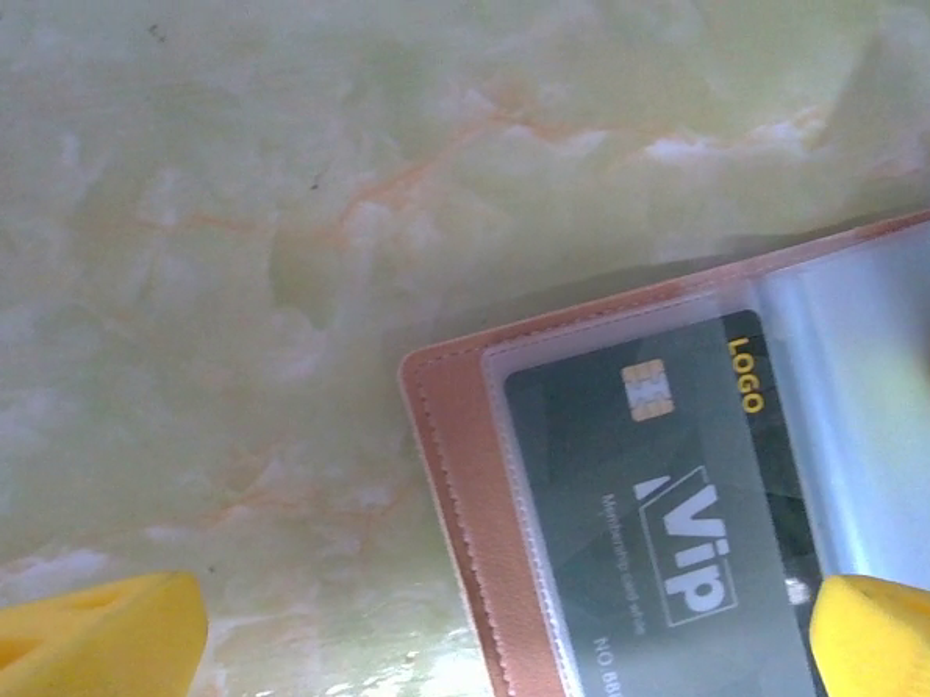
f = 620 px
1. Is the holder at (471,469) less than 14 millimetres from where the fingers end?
No
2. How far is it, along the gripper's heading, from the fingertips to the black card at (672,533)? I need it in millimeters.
Roughly 24 millimetres
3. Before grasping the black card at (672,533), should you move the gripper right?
Yes
